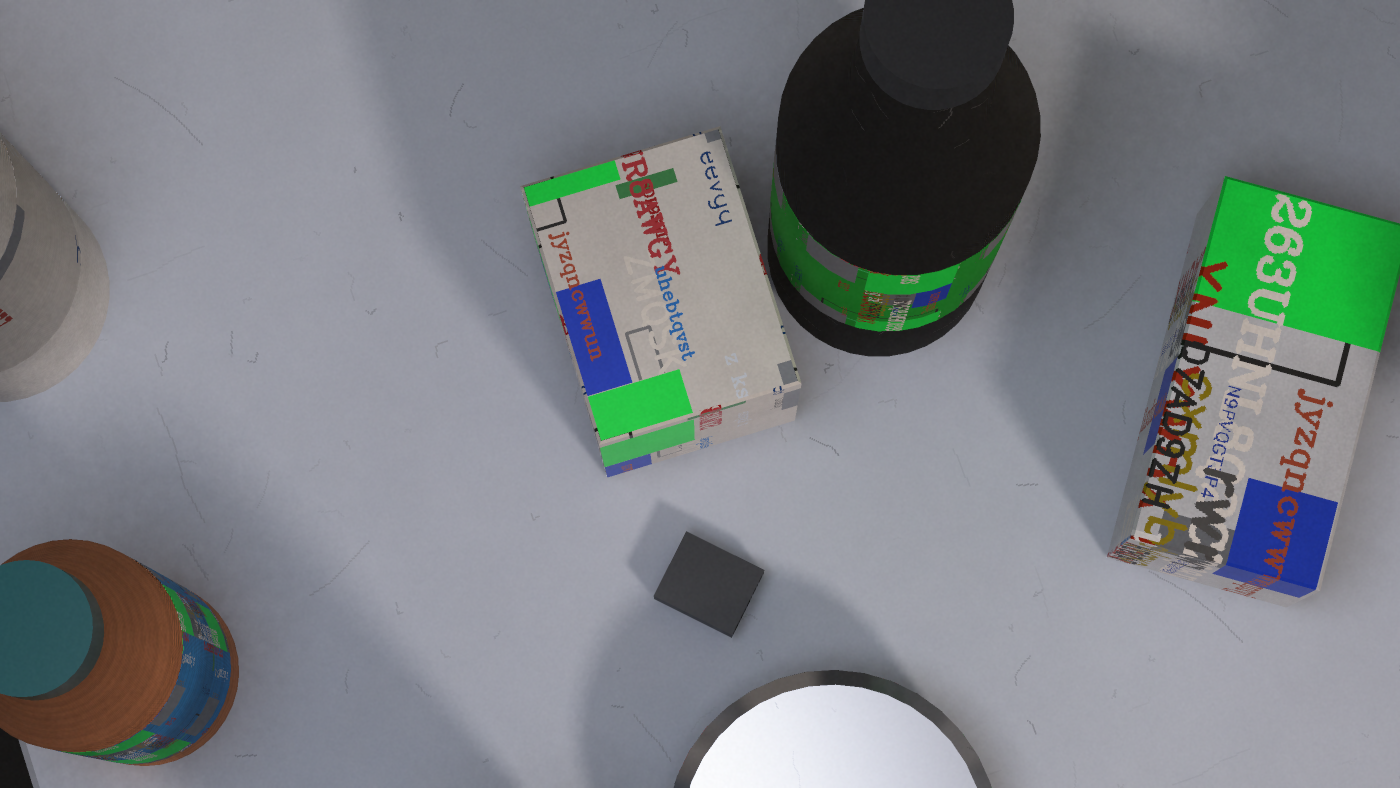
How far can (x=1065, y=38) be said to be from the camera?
0.858m

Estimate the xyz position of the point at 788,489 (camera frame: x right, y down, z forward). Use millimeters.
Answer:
(24, 26, 839)

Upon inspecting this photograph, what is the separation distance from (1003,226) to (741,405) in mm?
92

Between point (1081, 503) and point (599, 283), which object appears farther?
point (1081, 503)

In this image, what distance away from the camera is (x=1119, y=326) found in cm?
84.6

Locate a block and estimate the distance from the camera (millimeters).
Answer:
[708, 584], 825 millimeters

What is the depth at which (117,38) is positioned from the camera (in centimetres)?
85.9

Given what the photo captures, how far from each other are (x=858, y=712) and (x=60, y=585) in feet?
0.705

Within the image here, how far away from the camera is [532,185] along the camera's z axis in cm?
78.6

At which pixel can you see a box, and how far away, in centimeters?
[664, 301], 78.1 centimeters

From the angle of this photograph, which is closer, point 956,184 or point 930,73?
point 930,73

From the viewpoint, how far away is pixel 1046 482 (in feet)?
2.753

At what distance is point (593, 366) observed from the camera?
0.778 meters

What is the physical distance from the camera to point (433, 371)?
0.844m

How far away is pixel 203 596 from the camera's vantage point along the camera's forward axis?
2.740 feet

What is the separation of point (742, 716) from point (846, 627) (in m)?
0.052

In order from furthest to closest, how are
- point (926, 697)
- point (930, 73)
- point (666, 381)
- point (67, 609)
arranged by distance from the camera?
point (926, 697), point (666, 381), point (67, 609), point (930, 73)

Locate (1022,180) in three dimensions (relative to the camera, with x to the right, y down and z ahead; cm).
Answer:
(7.3, -4.8, 70.7)

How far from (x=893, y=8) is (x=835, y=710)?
234 millimetres
